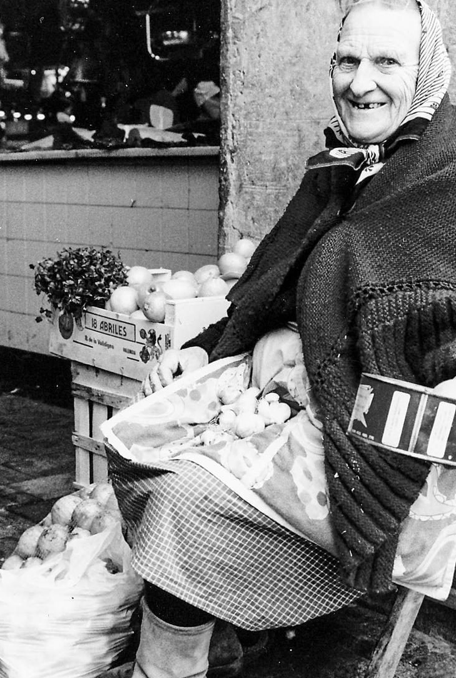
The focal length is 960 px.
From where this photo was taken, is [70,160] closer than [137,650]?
No

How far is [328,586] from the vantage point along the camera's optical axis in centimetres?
246

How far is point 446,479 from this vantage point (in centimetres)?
232

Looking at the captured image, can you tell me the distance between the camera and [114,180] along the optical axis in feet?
22.0

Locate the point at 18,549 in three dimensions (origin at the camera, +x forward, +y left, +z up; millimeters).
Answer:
(3252, 710, -713)

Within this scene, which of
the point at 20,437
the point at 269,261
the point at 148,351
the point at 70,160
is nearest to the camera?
the point at 269,261

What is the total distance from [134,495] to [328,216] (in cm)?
92

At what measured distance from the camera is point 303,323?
2483 millimetres

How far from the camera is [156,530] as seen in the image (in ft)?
7.63

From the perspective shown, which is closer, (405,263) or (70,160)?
(405,263)

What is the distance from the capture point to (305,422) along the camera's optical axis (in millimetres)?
2431

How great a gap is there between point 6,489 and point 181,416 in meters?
2.20

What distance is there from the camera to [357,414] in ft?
6.92

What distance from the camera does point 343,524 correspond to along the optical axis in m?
2.25

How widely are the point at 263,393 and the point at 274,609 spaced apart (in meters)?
0.61

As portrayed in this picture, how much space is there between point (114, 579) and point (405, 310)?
3.96 ft

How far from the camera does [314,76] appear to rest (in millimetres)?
3632

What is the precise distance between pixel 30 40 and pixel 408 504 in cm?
673

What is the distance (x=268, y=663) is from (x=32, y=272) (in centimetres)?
504

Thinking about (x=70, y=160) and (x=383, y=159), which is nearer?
(x=383, y=159)

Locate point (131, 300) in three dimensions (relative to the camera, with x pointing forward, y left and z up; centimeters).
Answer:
(393, 40, 16)

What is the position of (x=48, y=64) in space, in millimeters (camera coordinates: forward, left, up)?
(7836, 1451, 2214)

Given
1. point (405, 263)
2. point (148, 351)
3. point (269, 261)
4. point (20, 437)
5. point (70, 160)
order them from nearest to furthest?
point (405, 263) < point (269, 261) < point (148, 351) < point (20, 437) < point (70, 160)
